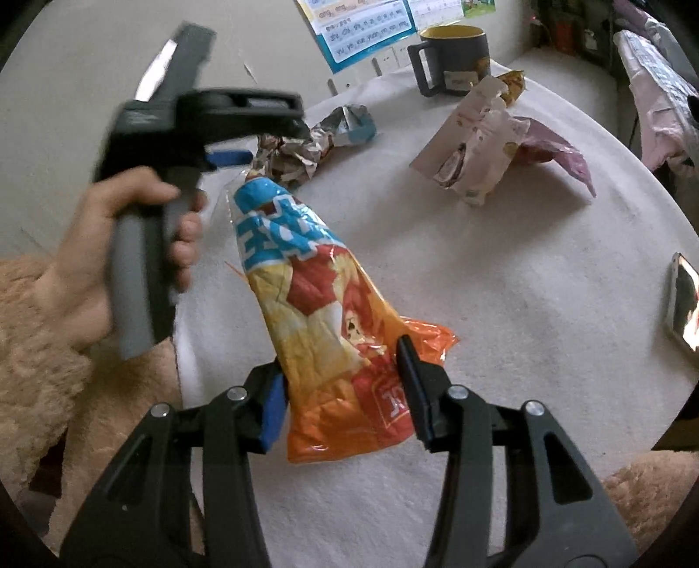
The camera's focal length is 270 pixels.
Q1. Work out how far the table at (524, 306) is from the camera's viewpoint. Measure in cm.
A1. 14.1 cm

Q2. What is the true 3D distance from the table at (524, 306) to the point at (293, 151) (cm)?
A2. 22.7 cm

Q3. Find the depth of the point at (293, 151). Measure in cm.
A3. 22.8 cm

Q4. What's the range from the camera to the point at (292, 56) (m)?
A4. 0.463 m

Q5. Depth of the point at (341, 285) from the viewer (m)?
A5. 0.098 m

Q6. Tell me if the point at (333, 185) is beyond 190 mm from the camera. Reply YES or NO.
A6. YES

